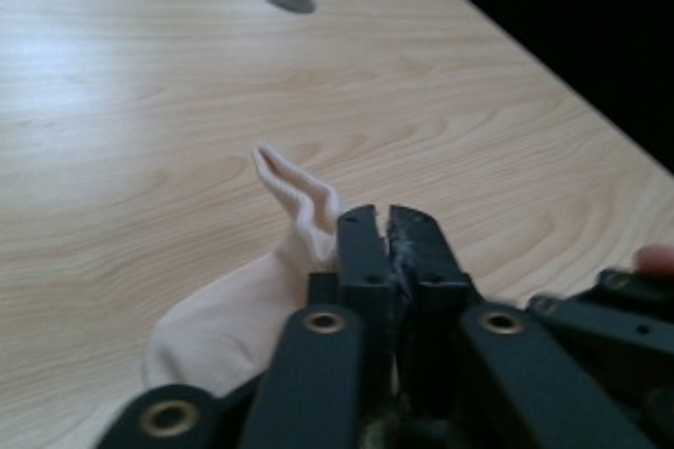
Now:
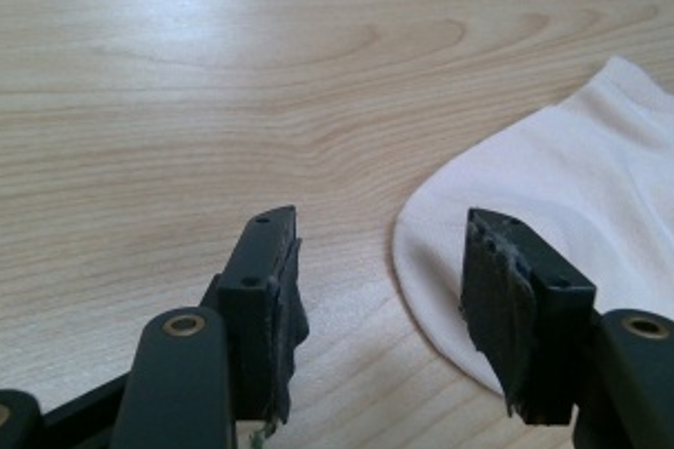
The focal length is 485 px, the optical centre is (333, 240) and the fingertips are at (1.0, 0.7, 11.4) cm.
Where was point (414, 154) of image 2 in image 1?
[189, 276]
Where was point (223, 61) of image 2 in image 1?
[19, 216]
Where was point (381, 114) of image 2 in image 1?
[162, 246]
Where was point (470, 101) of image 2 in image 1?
[243, 224]
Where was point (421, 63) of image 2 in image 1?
[203, 197]
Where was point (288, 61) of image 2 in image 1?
[82, 209]
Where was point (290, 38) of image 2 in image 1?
[86, 189]
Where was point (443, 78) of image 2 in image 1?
[221, 208]
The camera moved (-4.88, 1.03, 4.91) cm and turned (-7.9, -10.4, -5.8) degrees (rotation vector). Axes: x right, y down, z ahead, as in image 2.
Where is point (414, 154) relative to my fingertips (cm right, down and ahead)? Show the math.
Same point in image 1: (189, 276)
Lens distortion: small
With the camera's turn undone = (189, 276) rotated by (7.9, 10.4, 5.8) degrees = (281, 199)
Shift in x = 281 - 414 = -133 px
Pixels from centre = 281 - 333 = -52 px
Depth = (focal length * move right - pixels from centre * move ahead) / shift = (485 * (-4.88) - (-52) * 4.91) / (-133) = (-2366.8 - (-255.32)) / (-133) = -2111.48 / (-133) = 15.9 cm
Right of the camera = (x - centre x) * depth / focal length = (414 - 333) * 15.9 / 485 = 2.7 cm
Down from the camera = (y - centre y) * depth / focal length = (154 - 240) * 15.9 / 485 = -2.8 cm
From the fingertips = (right, down, depth) - fingertips = (2.7, -2.8, 15.9) - (1.0, 0.7, 11.4) = (1.7, -3.5, 4.5) cm
Would closing now pinch that exact spot? no
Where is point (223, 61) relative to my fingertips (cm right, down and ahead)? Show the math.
Same point in image 1: (19, 216)
Lens distortion: small
With the camera's turn undone = (19, 216) rotated by (7.9, 10.4, 5.8) degrees = (134, 128)
Shift in x = 134 - 223 = -89 px
Pixels from centre = 134 - 333 = -199 px
Depth = (focal length * move right - pixels from centre * move ahead) / shift = (485 * (-4.88) - (-199) * 4.91) / (-89) = (-2366.8 - (-977.09)) / (-89) = -1389.71 / (-89) = 15.6 cm
Right of the camera = (x - centre x) * depth / focal length = (223 - 333) * 15.6 / 485 = -3.5 cm
Down from the camera = (y - centre y) * depth / focal length = (61 - 240) * 15.6 / 485 = -5.8 cm
From the fingertips = (right, down, depth) - fingertips = (-3.5, -5.8, 15.6) - (1.0, 0.7, 11.4) = (-4.5, -6.5, 4.2) cm
Would closing now pinch that exact spot? no
